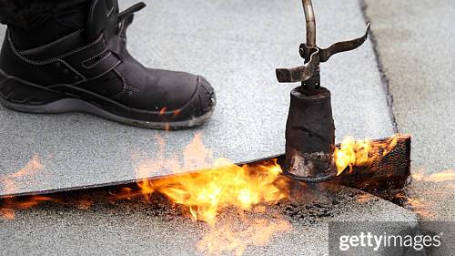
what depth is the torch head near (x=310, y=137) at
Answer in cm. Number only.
120
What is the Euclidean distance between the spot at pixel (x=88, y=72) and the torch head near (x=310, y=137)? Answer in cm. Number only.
38
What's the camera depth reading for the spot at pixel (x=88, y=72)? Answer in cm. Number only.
138
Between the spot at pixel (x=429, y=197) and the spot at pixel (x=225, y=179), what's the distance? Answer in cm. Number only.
28
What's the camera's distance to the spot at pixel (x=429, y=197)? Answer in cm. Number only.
128
